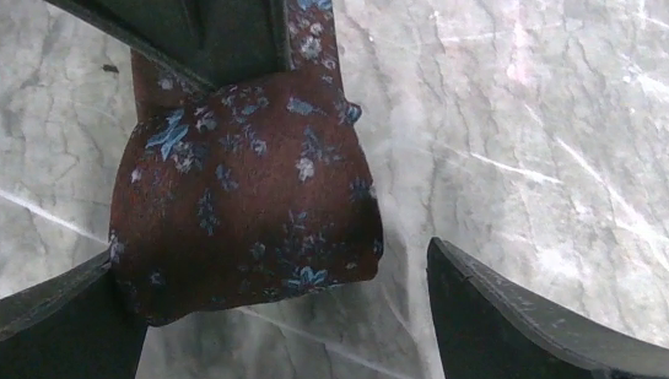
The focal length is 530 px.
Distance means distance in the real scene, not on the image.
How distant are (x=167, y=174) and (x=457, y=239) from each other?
0.098 m

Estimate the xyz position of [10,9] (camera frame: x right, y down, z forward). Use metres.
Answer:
(-0.113, -0.063, 0.178)

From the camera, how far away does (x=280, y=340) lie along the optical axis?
162 millimetres

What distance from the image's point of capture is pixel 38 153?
0.168 meters

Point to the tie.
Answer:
[243,198]

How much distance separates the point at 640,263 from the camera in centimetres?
17.7

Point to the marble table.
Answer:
(593, 98)

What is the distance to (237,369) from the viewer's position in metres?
0.159

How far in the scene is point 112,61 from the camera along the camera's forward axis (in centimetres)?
17.7

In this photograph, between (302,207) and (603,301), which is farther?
(603,301)

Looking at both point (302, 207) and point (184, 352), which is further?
point (184, 352)

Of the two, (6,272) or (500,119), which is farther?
(500,119)

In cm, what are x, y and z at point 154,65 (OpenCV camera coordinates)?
(-5.0, -3.4, 14.4)

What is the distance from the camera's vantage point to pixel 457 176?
0.178 meters

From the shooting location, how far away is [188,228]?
0.375ft

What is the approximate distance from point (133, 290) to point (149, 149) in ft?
0.106

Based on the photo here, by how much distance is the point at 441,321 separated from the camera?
0.137 meters

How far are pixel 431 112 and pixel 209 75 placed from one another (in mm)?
80
